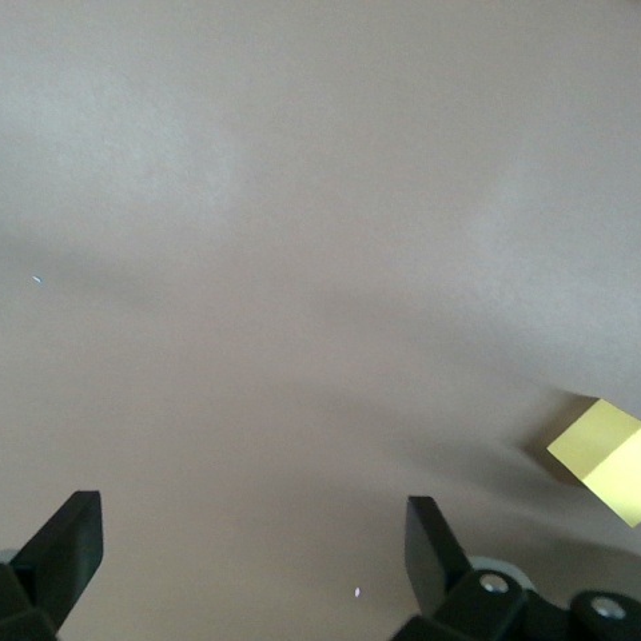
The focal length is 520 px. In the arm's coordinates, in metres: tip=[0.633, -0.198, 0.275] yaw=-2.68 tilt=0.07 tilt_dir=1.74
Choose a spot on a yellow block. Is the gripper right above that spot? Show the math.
Yellow block: pixel (610, 450)
Going straight down, the gripper lands at: (281, 350)
Error right in the picture ≈ 0.251 m
Error up in the picture ≈ -0.071 m
Picture right, in the arm's axes = (cos(yaw), sin(yaw)) = (cos(-2.68), sin(-2.68)) = (-0.895, -0.445)
Picture up, in the arm's axes = (-sin(yaw), cos(yaw)) = (0.445, -0.895)
Move = error right × picture right + error up × picture up = 0.251 × (-0.895, -0.445) + (-0.071) × (0.445, -0.895) = (-0.256, -0.048) m
New position = tip + move = (0.633, -0.198) + (-0.256, -0.048) = (0.377, -0.246) m
Length of the move = √((-0.256)² + (-0.048)²) = 0.260 m
Lined up (within 0.02 m)? 0.260 ≥ 0.02, so no
